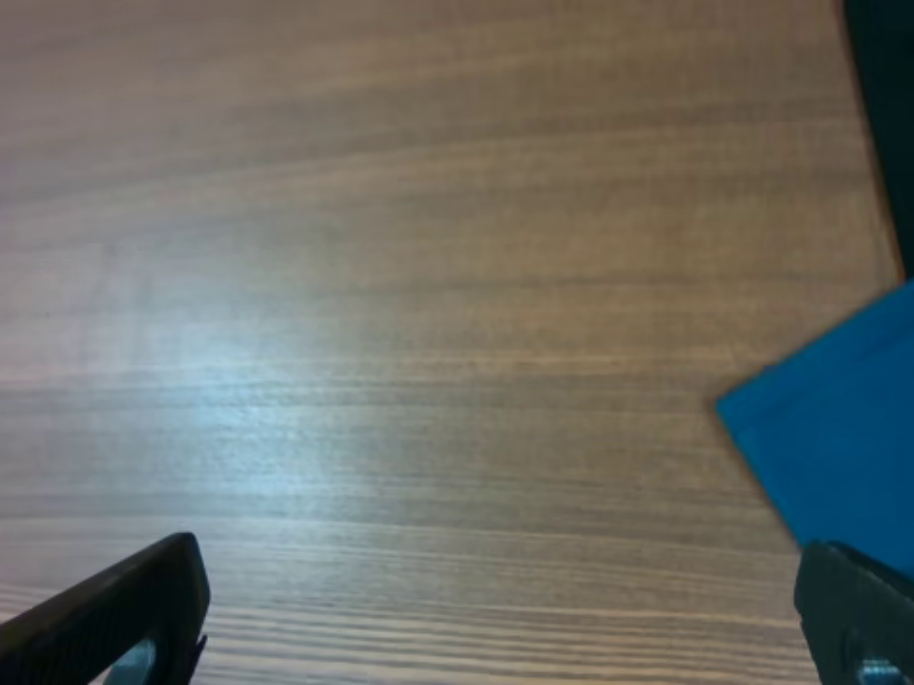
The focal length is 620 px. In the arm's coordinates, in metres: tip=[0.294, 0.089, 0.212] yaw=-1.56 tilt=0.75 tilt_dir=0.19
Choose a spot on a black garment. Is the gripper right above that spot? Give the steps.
Black garment: pixel (894, 107)
Spot straight below the gripper: (589, 546)
Offset right in the picture ≈ 0.174 m
Offset up in the picture ≈ 0.230 m
Picture right, in the arm's axes = (cos(yaw), sin(yaw)) = (cos(-1.56), sin(-1.56)) = (0.011, -1.000)
Picture up, in the arm's axes = (-sin(yaw), cos(yaw)) = (1.000, 0.011)
Move = offset right * picture right + offset up * picture up = 0.174 * (0.011, -1.000) + 0.230 * (1.000, 0.011) = (0.232, -0.171) m
Goal = tip + move = (0.294, 0.089) + (0.232, -0.171) = (0.526, -0.082) m
Distance to move = sqrt(0.232^2 + (-0.171)^2) = 0.288 m
Lined up (within 0.02 m)? 0.288 >= 0.02, so no
